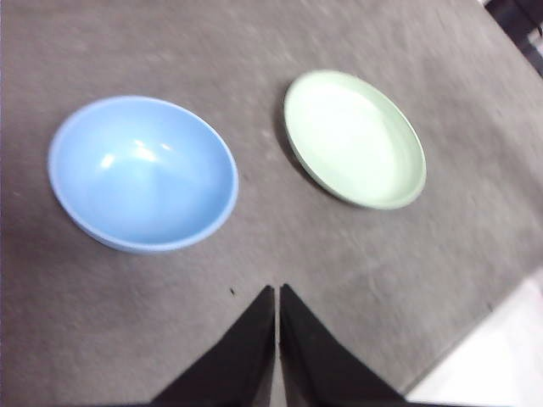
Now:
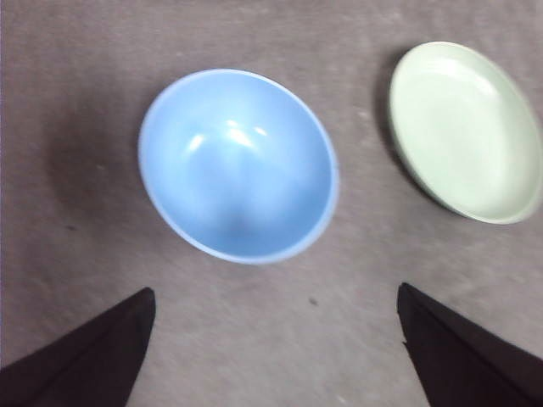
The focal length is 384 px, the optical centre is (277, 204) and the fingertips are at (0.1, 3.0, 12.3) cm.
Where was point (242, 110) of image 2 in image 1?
[147, 131]
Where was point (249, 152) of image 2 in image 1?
[157, 166]
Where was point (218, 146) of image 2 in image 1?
[128, 163]
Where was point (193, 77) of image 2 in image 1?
[98, 104]
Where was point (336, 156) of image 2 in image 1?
[235, 162]
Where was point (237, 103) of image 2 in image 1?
[143, 125]
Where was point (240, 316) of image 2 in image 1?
[161, 311]
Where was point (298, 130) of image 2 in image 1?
[200, 143]
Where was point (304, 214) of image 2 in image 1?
[211, 211]
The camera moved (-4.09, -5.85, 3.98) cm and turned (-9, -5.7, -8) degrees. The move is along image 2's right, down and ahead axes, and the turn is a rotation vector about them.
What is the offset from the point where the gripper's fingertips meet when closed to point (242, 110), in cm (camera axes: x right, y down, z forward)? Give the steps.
In image 1: (147, 131)
Lens distortion: small
With the camera's turn undone = (147, 131) rotated by (9, 5.7, 8) degrees = (199, 54)
Disparity in y = 54 - 110 = -56 px
Pixels from centre = 54 - 204 = -150 px
Depth = (focal length · move down - pixels from centre · move ahead) / disparity = (384 · (-5.85) - (-150) · 3.98) / (-56) = (-2246.4 - (-597)) / (-56) = -1649.4 / (-56) = 29.5 cm
Right of the camera = (x - centre x) · depth / focal length = (242 - 277) · 29.5 / 384 = -2.7 cm
Down from the camera = (y - centre y) · depth / focal length = (110 - 204) · 29.5 / 384 = -7.2 cm
Offset = (right, down, depth) - fingertips = (-2.7, -7.2, 29.5) - (0.1, 3.0, 12.3) = (-2.8, -10.2, 17.2) cm
If I closed now, would that point be between the fingertips? no
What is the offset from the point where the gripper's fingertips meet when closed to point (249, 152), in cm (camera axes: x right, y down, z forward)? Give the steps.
In image 1: (157, 166)
Lens distortion: small
With the camera's turn undone = (157, 166) rotated by (9, 5.7, 8) degrees = (205, 92)
Disparity in y = 92 - 152 = -60 px
Pixels from centre = 92 - 204 = -112 px
Depth = (focal length · move down - pixels from centre · move ahead) / disparity = (384 · (-5.85) - (-112) · 3.98) / (-60) = (-2246.4 - (-445.76)) / (-60) = -1800.64 / (-60) = 30.0 cm
Right of the camera = (x - centre x) · depth / focal length = (249 - 277) · 30.0 / 384 = -2.2 cm
Down from the camera = (y - centre y) · depth / focal length = (152 - 204) · 30.0 / 384 = -4.1 cm
Offset = (right, down, depth) - fingertips = (-2.2, -4.1, 30.0) - (0.1, 3.0, 12.3) = (-2.3, -7.1, 17.7) cm
If I closed now, would that point be between the fingertips? no
